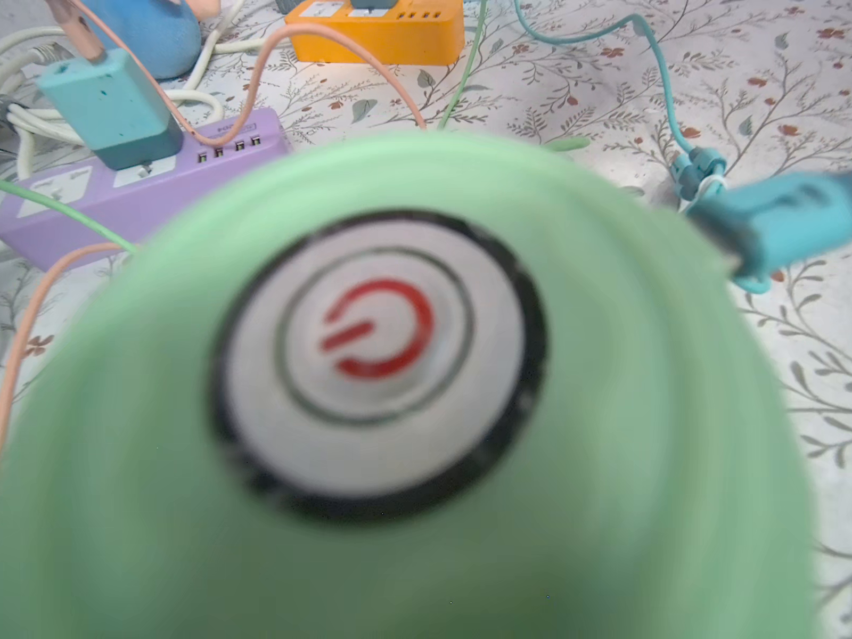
Q1. Compared with the purple power strip at pixel (134, 198), does the teal plug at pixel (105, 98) have more room between it and the photo's bottom edge?
A1. yes

Q2. Is the orange power strip at pixel (414, 32)'s pixel column index in the image lower than the purple power strip at pixel (134, 198)'s?
A2. no

Q3. Should a gripper that must stay clear of the orange power strip at pixel (414, 32) avoid moving left from the teal plug, as seen by the camera?
A3. no

Q4. If the hand sits mid-frame, which side of it, right or left, has more room to spare because of the teal plug?
A4. right

Q5. With y measured upward from the image's bottom edge, which of the purple power strip at pixel (134, 198) or the teal plug comes first when sorting by y ascending?
A5. the purple power strip

Q6. Suppose a hand presses on the camera-view left side of the purple power strip at pixel (134, 198) and shoves it sideways; will the purple power strip at pixel (134, 198) go toward the gripper or away from the gripper?
A6. toward the gripper

